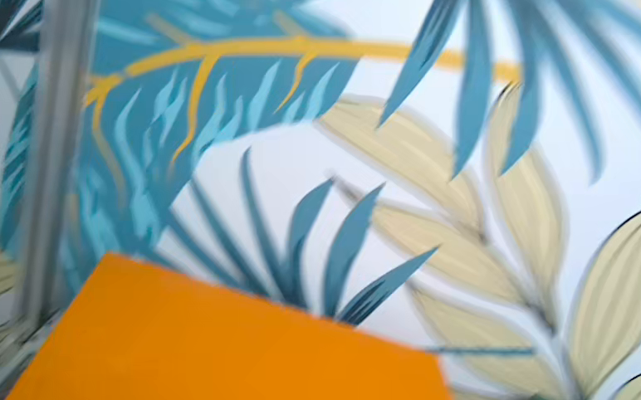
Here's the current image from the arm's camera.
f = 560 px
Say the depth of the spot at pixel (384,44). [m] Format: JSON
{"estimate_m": 0.512}
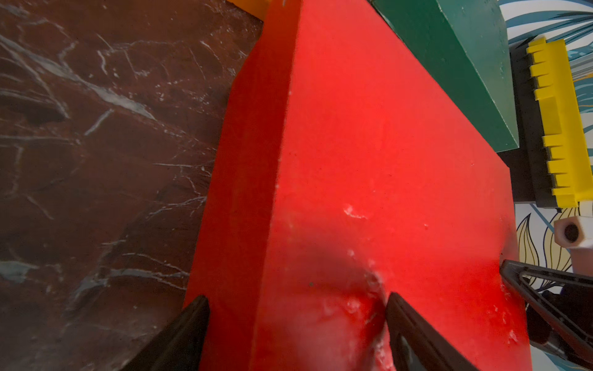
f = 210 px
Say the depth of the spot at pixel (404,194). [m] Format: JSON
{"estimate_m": 0.114}
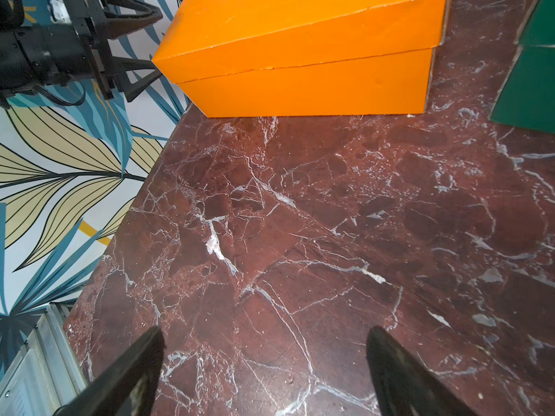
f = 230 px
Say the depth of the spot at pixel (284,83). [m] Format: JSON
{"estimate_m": 0.275}
